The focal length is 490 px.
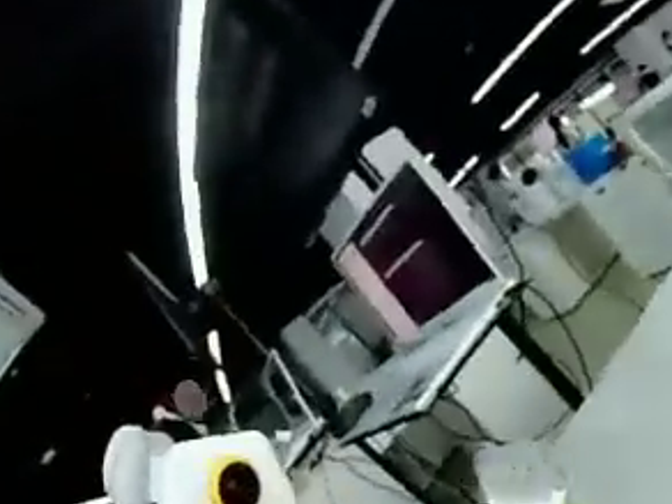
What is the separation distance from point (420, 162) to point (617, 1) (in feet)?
16.837

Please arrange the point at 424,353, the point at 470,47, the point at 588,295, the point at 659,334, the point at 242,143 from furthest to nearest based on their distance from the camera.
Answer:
the point at 470,47 > the point at 588,295 > the point at 242,143 > the point at 424,353 > the point at 659,334

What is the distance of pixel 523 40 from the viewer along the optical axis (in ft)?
14.645

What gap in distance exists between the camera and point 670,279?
0.536 m

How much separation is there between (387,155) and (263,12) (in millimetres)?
4355

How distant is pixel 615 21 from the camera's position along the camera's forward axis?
14.117ft

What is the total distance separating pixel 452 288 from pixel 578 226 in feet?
10.761

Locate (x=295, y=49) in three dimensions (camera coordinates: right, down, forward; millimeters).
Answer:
(-72, -268, 611)

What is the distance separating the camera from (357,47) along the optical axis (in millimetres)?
3512

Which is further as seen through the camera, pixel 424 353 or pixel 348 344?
pixel 348 344

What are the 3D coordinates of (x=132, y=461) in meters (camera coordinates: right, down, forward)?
(-0.091, 0.077, 0.179)

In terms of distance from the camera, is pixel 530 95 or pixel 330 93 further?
pixel 530 95

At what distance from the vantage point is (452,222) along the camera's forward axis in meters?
0.678

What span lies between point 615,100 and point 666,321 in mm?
5234

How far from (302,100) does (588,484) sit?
0.582 metres

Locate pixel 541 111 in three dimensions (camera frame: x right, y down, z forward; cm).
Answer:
(219.8, -171.8, 513.5)

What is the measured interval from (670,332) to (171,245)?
3626 mm

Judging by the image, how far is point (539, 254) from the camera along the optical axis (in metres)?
3.480

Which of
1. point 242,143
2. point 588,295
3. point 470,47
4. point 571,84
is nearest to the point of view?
point 242,143

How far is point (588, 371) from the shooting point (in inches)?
87.45

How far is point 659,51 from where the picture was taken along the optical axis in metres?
4.039

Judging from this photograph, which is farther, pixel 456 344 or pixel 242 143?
pixel 242 143

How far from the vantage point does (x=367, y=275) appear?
35.66 inches
